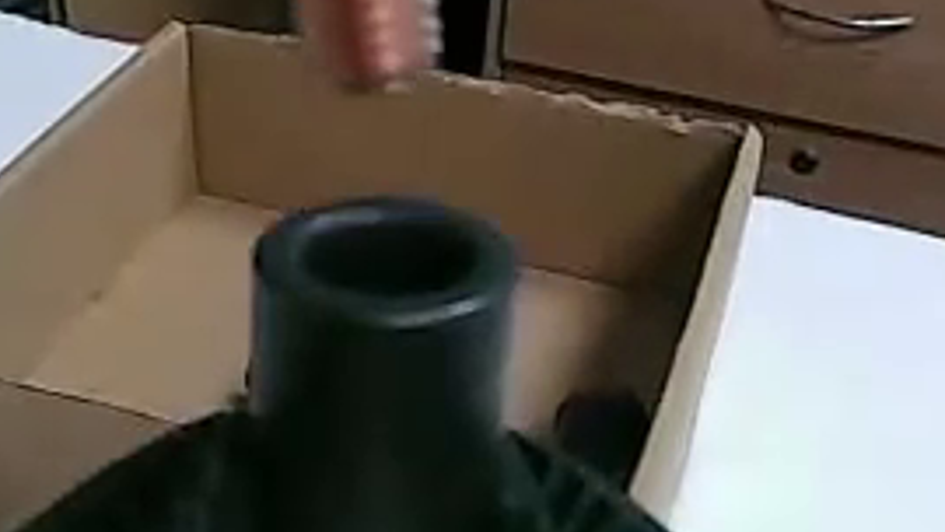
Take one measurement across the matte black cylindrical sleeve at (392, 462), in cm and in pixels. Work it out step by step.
Physical span ≈ 1.8 cm
Endpoints: (261, 454), (499, 469)
Span in pixels = √((499 - 261)² + (469 - 454)²) = 238 px
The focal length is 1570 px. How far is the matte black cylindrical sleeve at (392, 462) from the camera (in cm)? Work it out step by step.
Distance from the camera = focal length × physical span / span in pixels = 1570 × 1.8 / 238 = 11.9 cm
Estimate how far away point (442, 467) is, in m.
0.114
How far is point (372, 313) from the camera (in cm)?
10.8
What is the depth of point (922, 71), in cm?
114.1
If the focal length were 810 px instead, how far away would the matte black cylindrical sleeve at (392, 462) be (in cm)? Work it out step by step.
Distance from the camera = focal length × physical span / span in pixels = 810 × 1.8 / 238 = 6.1 cm
